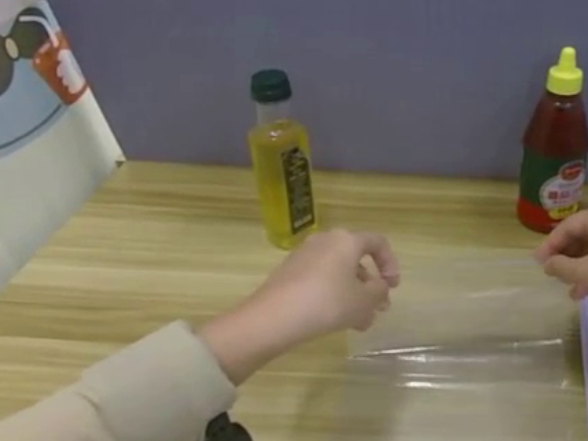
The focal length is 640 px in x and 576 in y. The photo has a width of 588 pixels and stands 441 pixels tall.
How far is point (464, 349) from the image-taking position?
21.38 inches

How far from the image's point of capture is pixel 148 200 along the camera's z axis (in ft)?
2.536

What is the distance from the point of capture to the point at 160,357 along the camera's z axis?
1.198ft

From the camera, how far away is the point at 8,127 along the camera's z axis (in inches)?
26.56

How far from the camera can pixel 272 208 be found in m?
0.641

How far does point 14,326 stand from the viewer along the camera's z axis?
64.3 centimetres

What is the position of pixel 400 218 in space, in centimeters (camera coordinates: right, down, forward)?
(11.1, 0.0, 68.5)

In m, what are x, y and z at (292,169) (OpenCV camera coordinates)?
(-0.001, -0.052, 0.616)

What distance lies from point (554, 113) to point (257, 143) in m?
0.277

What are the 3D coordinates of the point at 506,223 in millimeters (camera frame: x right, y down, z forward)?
(219, 7, 657)

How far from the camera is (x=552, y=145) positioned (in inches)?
22.71

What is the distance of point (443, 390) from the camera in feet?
1.717

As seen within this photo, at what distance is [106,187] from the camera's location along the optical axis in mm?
806
